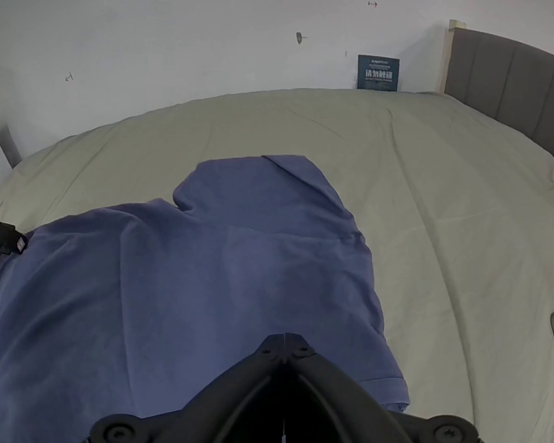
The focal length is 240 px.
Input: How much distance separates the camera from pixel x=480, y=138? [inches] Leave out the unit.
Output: 15.6
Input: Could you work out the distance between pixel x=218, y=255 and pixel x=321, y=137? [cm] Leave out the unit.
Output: 29.0
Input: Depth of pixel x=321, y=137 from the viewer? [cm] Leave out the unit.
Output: 40.2
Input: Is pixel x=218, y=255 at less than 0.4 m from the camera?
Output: yes
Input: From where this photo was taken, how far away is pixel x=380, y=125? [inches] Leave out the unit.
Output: 17.2
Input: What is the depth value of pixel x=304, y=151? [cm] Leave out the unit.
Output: 37.1
